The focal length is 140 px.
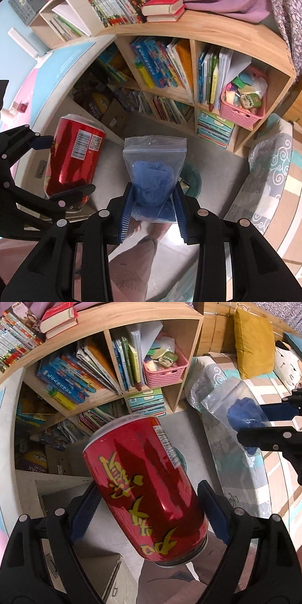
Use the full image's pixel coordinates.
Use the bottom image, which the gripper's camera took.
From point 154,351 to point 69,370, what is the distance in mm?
369

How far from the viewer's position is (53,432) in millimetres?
698

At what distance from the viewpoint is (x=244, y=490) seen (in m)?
0.542

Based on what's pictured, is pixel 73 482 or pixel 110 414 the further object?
pixel 110 414

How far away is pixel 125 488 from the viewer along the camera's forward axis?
0.251 feet

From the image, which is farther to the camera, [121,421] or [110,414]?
[110,414]

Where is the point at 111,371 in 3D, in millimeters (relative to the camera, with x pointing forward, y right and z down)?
(444, -144, -297)

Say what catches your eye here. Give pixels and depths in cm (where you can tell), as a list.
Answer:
- red drink can [147, 488]: 7.6 cm
- yellow cushion [254, 339]

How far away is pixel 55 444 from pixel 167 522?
3.037ft

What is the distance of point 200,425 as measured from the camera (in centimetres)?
96.6

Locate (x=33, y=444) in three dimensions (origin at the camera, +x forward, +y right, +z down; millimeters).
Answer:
(595, -650, -39)

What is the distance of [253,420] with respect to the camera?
9.9 cm

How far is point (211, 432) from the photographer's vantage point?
719 mm

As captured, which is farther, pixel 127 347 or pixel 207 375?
pixel 207 375

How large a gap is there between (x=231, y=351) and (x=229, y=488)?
80.3cm

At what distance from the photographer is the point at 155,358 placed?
51.7cm

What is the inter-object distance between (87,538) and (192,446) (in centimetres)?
98.8

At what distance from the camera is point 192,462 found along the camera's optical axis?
0.921 meters
